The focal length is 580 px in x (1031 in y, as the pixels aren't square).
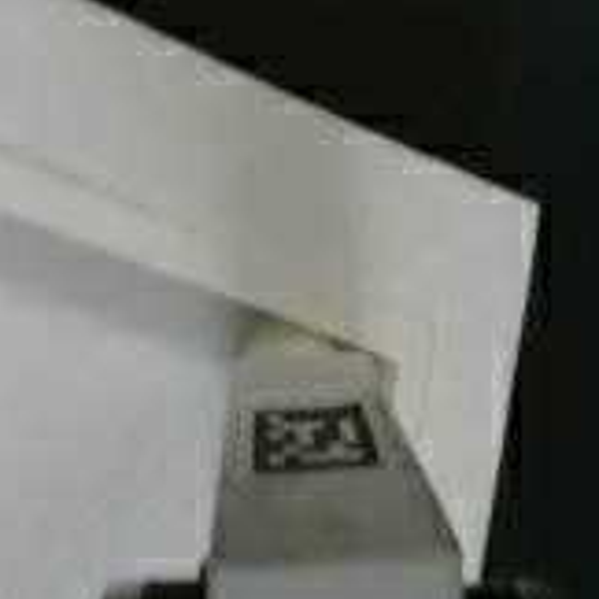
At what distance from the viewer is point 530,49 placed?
0.526 feet

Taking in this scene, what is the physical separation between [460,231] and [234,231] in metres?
0.051

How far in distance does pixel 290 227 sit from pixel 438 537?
0.066m

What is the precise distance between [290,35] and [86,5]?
5.2cm

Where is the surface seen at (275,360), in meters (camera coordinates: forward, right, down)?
(0.132, -0.005, 0.008)

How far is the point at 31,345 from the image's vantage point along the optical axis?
15.0 cm

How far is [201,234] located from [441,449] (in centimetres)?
6.3

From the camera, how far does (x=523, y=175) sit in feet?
0.537

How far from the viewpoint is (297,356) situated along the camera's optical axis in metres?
0.134

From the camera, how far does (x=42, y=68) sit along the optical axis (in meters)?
0.119

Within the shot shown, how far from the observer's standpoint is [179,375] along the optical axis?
15.6 centimetres

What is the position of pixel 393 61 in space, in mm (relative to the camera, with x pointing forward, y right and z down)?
(156, 25, -36)

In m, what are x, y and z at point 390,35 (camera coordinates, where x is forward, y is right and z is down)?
(0.155, 0.024, -0.039)

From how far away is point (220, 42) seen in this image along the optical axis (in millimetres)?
149

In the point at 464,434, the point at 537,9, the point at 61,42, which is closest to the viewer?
the point at 61,42

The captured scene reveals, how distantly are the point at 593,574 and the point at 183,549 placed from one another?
0.124 meters

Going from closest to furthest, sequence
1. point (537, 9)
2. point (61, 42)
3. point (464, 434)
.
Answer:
point (61, 42)
point (464, 434)
point (537, 9)

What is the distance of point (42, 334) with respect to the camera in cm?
15.0

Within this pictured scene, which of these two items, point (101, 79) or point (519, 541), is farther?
point (519, 541)

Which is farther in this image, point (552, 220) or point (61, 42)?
point (552, 220)

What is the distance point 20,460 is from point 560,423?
5.98 inches

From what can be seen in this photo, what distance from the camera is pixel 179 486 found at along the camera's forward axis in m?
0.159

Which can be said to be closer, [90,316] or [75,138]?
[75,138]
